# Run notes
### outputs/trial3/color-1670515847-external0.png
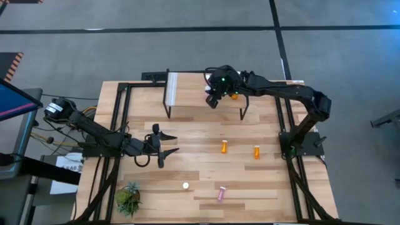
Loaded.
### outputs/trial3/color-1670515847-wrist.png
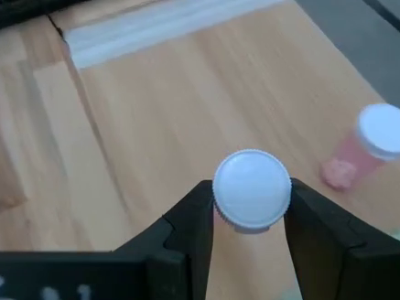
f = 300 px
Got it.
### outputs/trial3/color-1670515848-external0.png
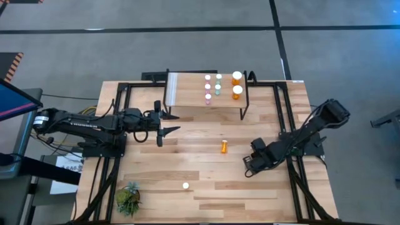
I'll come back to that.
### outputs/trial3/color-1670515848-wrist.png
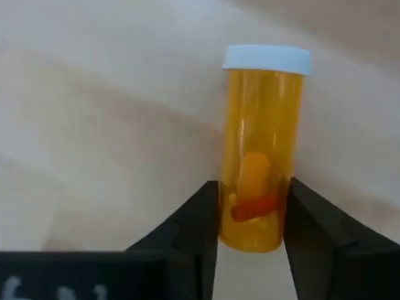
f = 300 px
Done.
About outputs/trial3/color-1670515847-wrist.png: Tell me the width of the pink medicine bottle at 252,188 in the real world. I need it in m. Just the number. 0.025
